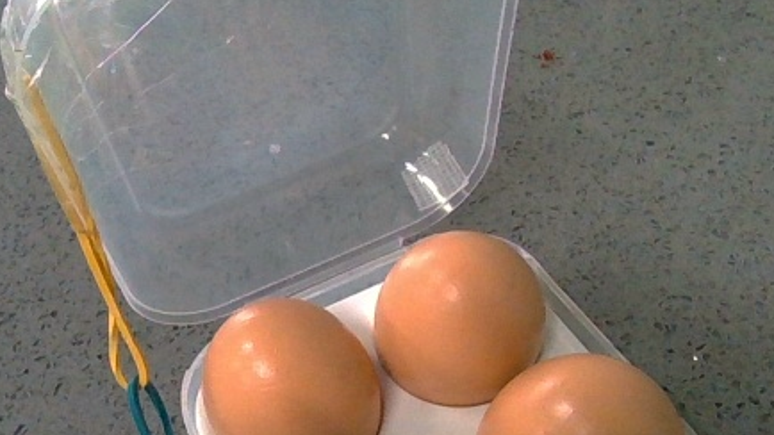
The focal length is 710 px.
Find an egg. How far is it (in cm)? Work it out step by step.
Location: (461, 311)
Endpoints: (460, 232), (460, 405)
Apparent size = 405 - 232 = 173 px
True size ≈ 4.2 cm
Depth = focal length · true size / apparent size = 710 · 4.2 / 173 = 17.2 cm
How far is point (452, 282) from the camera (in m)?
0.165
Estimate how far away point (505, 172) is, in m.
0.273
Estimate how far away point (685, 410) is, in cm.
20.0
